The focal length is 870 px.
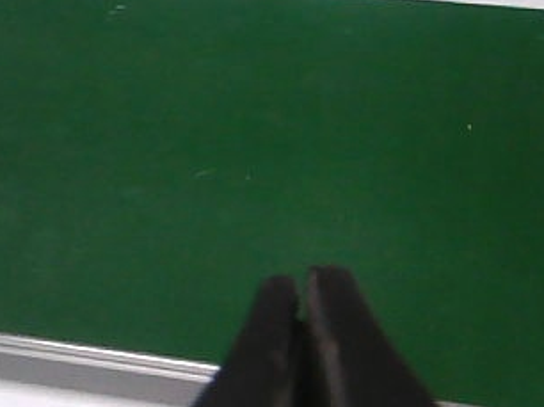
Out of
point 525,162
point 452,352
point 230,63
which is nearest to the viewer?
point 452,352

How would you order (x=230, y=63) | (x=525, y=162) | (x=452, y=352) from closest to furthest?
1. (x=452, y=352)
2. (x=525, y=162)
3. (x=230, y=63)

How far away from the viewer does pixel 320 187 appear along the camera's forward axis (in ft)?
0.980

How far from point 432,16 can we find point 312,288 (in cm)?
23.3

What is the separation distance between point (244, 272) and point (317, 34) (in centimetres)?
9.6

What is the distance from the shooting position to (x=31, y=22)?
0.338 meters

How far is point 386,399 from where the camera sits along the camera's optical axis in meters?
0.083

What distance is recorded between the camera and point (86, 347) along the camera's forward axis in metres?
0.286

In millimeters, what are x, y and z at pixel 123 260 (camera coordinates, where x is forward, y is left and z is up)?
(295, 49, -18)

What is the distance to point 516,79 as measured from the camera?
0.307 meters

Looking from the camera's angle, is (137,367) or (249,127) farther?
(249,127)

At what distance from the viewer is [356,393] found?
85 millimetres

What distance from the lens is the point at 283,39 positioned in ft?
1.063

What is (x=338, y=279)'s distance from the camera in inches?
4.42

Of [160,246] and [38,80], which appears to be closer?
[160,246]

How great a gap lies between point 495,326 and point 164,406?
13.4cm

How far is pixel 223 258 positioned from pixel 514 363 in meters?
0.097

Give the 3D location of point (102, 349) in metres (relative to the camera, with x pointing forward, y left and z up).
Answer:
(0.285, 0.053, -0.045)

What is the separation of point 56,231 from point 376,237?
108 mm

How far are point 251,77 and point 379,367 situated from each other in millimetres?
239

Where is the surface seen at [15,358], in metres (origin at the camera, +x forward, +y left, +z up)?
(0.299, 0.084, -0.050)

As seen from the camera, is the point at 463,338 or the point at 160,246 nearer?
the point at 463,338

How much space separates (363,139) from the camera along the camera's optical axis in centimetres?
30.4
